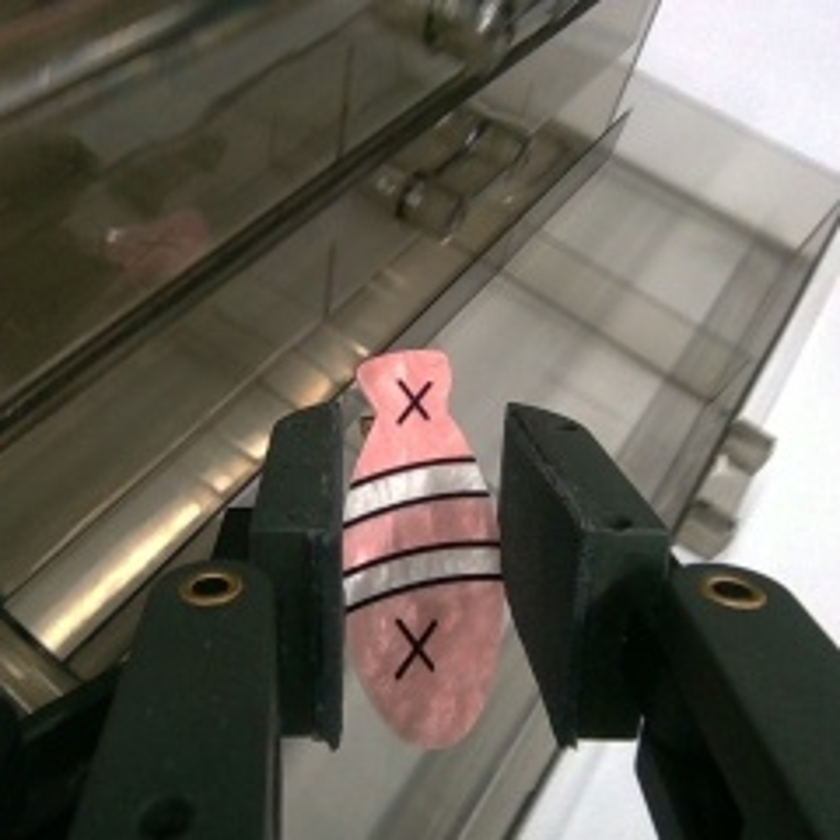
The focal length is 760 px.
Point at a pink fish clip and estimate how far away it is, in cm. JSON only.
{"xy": [421, 537], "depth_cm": 9.4}
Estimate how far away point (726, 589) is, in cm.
7.0
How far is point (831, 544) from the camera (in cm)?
17.0
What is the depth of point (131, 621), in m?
0.140
